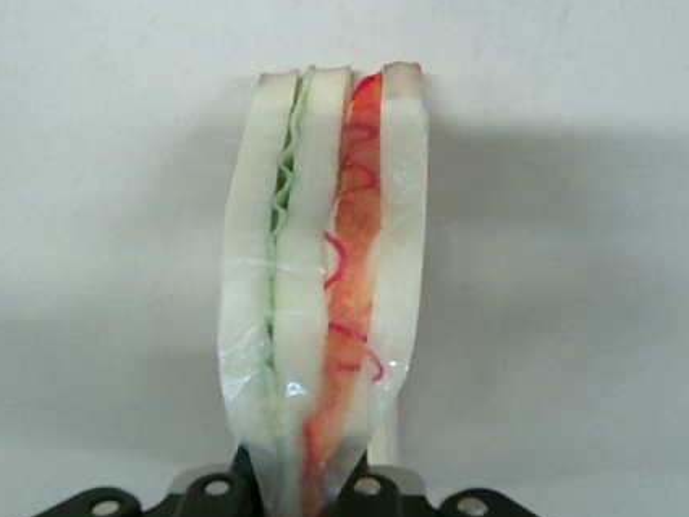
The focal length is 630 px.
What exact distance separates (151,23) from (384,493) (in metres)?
0.150

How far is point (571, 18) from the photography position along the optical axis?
185mm

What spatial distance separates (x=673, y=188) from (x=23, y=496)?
0.864ft

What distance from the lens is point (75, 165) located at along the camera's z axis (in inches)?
8.01

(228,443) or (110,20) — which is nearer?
(110,20)

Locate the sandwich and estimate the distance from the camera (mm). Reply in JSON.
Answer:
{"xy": [325, 311], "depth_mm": 135}

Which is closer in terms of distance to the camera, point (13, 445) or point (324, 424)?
point (324, 424)

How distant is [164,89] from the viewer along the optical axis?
0.639ft

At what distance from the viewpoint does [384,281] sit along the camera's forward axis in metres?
0.139

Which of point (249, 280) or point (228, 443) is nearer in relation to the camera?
point (249, 280)

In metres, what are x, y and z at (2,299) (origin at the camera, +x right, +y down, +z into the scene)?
(-0.119, 0.014, 0.220)

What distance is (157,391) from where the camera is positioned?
23.1cm

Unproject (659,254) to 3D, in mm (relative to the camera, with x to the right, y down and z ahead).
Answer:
(107, -1, 210)

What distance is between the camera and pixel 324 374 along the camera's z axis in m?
0.129

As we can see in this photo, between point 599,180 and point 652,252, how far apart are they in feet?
0.108

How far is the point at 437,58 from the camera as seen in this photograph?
0.623 ft

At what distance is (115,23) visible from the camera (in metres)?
0.188

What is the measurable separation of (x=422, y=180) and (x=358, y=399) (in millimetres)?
56
